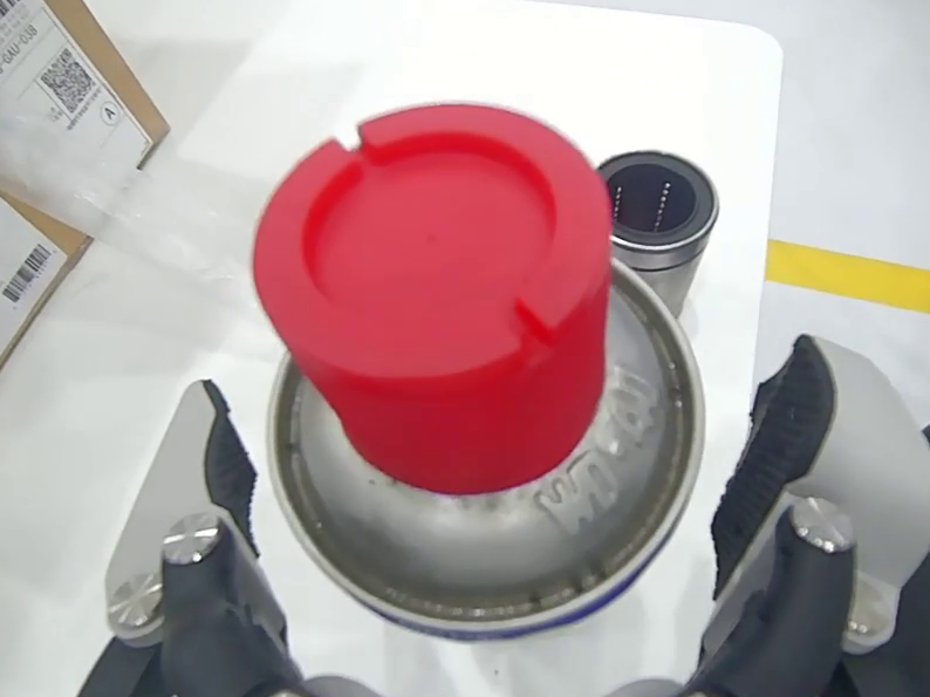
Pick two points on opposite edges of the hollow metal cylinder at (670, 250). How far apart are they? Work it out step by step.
Physical size ≈ 6.6 cm
Edges: (651, 151), (681, 308)
Size in the image = √((681 − 651)² + (308 − 151)²) = 160 px
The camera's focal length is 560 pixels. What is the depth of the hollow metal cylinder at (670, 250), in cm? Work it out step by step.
Depth = focal length × physical size / size in the image = 560 × 6.6 / 160 = 23.1 cm
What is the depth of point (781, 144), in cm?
123.8
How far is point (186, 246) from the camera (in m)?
0.315
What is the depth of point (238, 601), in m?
0.077
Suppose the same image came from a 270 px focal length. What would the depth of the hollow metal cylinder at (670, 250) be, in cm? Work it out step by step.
Depth = focal length × physical size / size in the image = 270 × 6.6 / 160 = 11.1 cm
